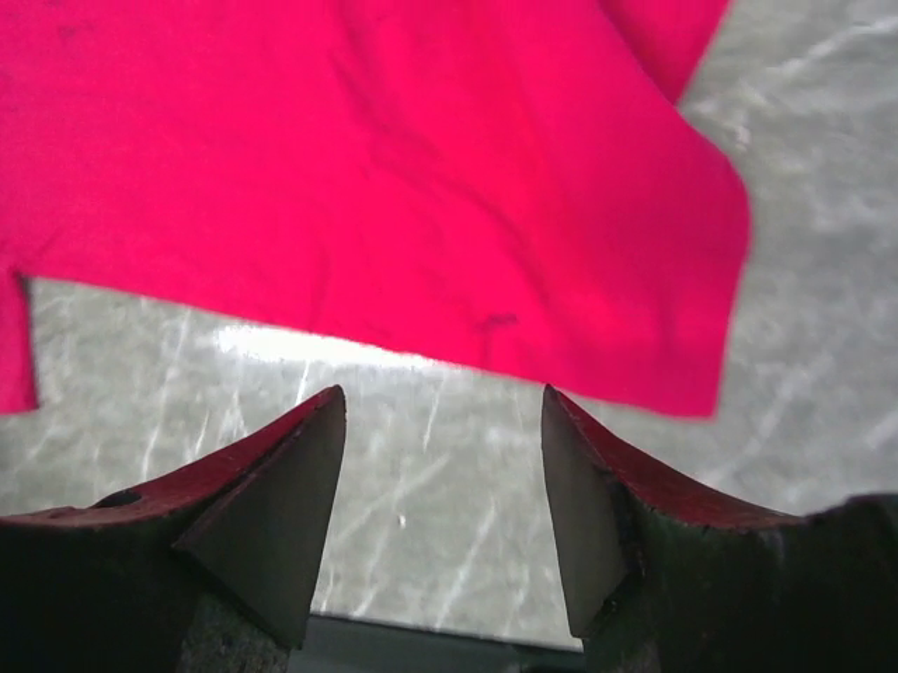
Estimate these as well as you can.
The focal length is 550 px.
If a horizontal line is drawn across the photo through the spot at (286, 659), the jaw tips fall above it.
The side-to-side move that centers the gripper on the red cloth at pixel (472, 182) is 1.0 centimetres right.
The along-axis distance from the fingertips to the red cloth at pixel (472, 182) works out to 14.1 centimetres.
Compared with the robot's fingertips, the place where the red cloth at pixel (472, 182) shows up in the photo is higher.
